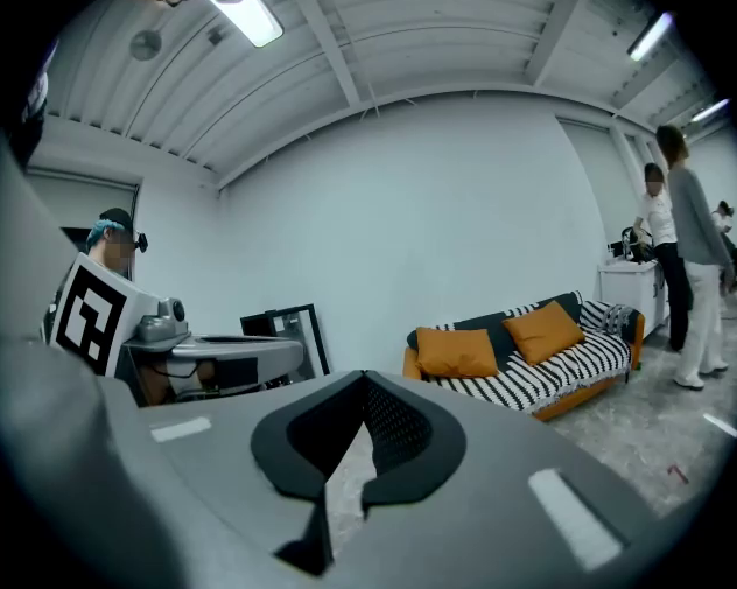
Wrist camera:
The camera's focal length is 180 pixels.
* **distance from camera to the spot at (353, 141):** 1.37 metres
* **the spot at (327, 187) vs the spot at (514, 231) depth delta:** 0.35 metres
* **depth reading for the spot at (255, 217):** 1.70 metres
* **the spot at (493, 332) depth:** 1.14 metres
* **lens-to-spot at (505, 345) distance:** 1.10 metres
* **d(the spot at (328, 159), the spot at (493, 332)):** 2.10 metres
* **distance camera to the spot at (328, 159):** 1.44 metres
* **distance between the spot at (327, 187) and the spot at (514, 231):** 1.66 metres
